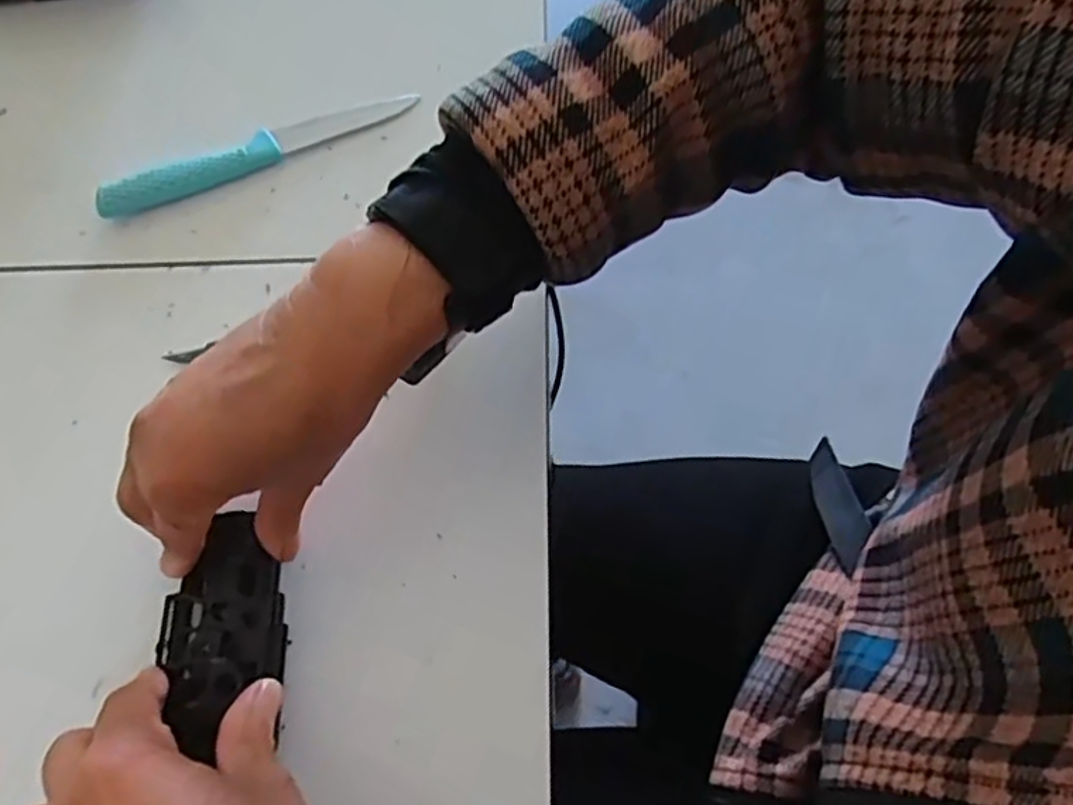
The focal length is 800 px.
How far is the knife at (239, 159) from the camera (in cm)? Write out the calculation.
Edge pixels: (95, 208), (420, 97)
Real span parallel to the image plane: about 19.2 cm
Span in pixels = sqrt((420 - 95)^2 + (208 - 97)^2) = 343 px
Distance from the camera = focal length * real span / span in pixels = 800 * 19.2 / 343 = 44.8 cm
